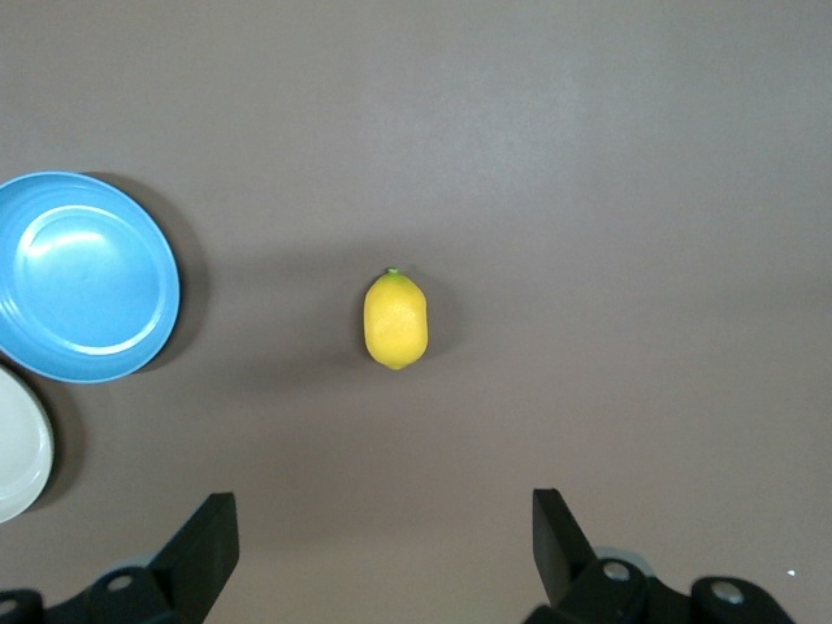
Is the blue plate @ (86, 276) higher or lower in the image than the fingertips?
higher
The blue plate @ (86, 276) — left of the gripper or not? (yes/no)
yes
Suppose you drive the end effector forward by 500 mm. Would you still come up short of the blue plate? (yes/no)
no
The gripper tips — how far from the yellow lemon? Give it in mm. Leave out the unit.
281
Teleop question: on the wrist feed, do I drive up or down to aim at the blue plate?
up
